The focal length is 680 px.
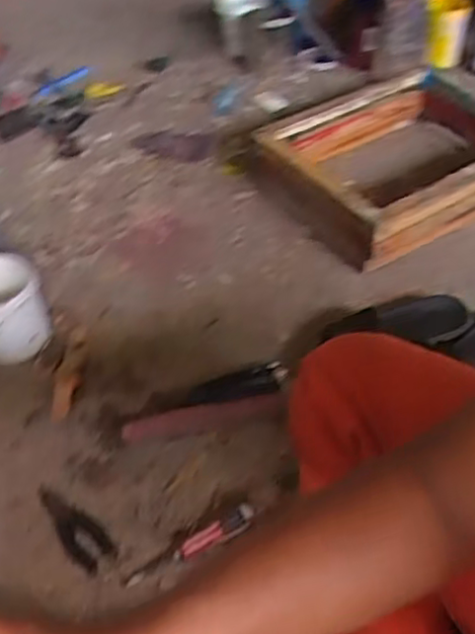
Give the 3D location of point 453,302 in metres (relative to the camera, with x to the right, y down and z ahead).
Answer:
(0.333, -0.022, 1.044)

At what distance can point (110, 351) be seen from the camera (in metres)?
1.05

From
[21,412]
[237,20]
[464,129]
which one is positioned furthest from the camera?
[237,20]

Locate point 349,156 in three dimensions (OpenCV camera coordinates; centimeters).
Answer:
(20.9, -29.8, 129.2)

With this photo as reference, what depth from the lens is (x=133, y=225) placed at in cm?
123.9

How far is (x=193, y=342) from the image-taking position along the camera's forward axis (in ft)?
3.49

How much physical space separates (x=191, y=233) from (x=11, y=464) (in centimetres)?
51.0

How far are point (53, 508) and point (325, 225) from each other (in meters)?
0.64

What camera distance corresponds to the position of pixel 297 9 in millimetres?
1456

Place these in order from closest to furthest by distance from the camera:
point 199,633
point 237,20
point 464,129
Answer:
point 199,633 < point 464,129 < point 237,20

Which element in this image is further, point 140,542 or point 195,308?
point 195,308

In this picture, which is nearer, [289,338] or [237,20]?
[289,338]

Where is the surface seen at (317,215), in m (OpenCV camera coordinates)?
(0.139, -0.175, 1.197)

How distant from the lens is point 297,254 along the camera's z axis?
115.5cm

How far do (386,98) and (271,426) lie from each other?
69.8 centimetres

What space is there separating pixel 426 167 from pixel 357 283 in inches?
11.77

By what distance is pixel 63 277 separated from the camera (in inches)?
47.03

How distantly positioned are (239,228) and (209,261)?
85mm

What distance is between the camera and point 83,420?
0.98 m

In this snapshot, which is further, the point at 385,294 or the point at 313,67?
the point at 313,67

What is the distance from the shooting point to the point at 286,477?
0.89 meters

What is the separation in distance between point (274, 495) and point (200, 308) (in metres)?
0.36

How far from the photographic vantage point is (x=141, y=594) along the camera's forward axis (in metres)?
0.79
